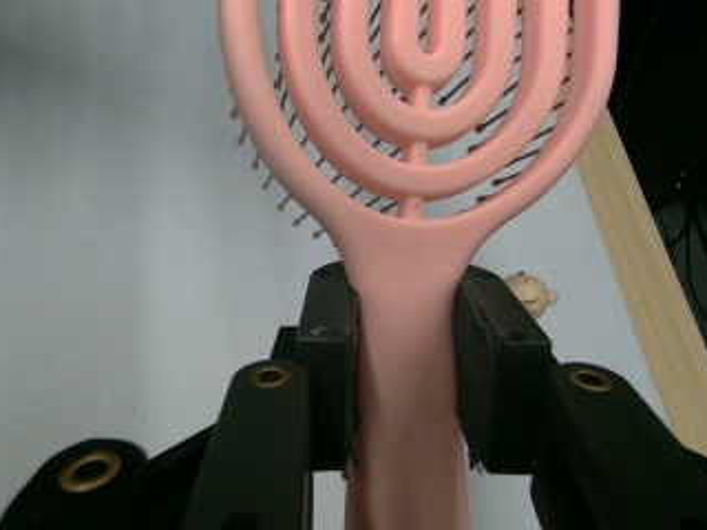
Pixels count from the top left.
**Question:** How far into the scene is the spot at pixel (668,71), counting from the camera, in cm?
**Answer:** 118.9

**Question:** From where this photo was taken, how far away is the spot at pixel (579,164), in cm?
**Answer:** 45.4

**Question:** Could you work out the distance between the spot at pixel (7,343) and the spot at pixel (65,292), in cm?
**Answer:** 3.8

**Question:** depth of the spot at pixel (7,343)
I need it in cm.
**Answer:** 25.8

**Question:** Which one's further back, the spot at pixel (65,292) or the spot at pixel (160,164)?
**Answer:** spot at pixel (160,164)

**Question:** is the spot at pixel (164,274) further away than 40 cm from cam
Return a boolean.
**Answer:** false

